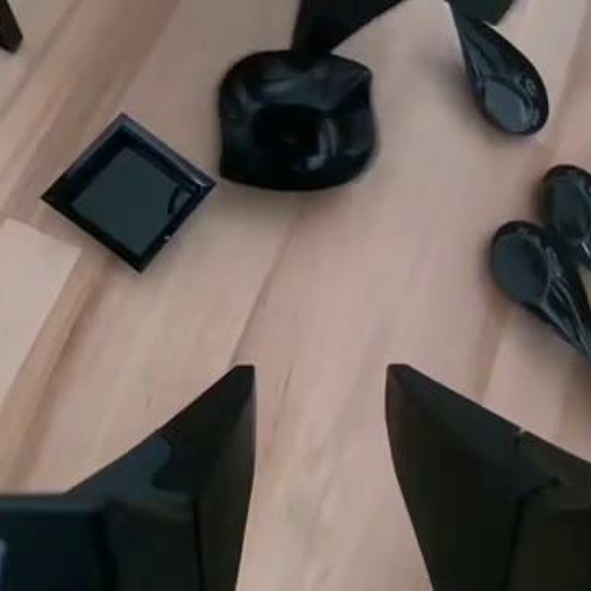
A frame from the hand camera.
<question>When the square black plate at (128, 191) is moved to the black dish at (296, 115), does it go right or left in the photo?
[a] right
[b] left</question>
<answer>[a]</answer>
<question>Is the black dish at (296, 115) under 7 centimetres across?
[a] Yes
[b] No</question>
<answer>[b]</answer>
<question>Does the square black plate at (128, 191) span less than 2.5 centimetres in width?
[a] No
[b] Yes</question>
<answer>[a]</answer>
